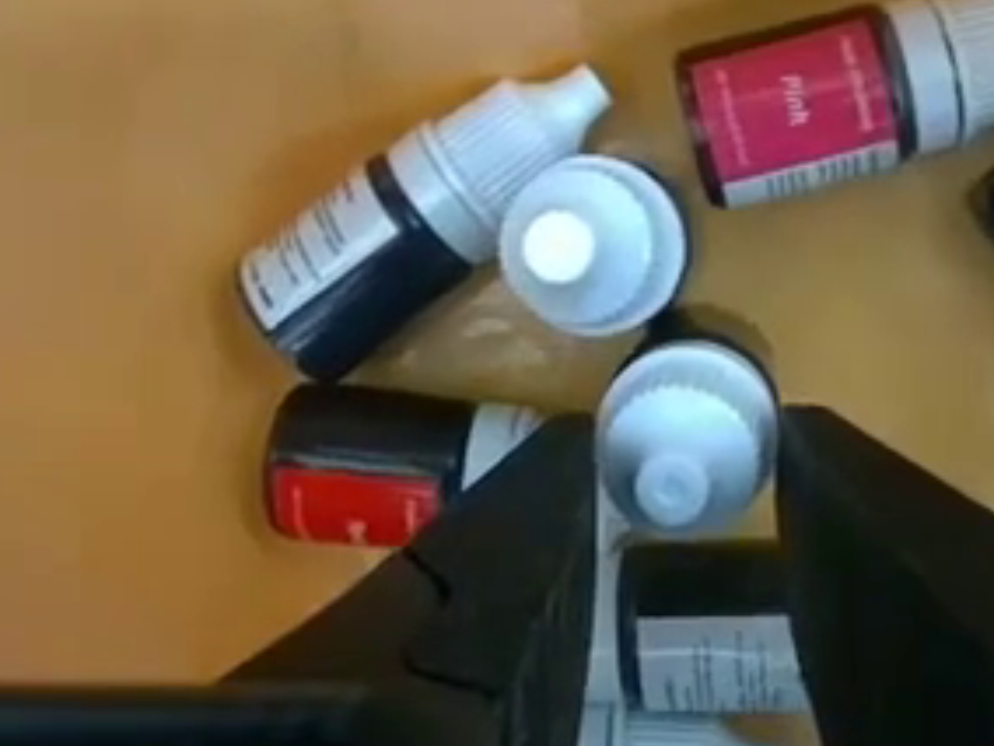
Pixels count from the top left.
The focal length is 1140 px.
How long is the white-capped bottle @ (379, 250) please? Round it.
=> roughly 0.05 metres
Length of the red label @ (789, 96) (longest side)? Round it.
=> roughly 0.02 metres
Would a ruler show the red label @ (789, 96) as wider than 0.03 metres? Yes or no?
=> no
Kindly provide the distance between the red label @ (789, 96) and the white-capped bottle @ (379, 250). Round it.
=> roughly 0.05 metres
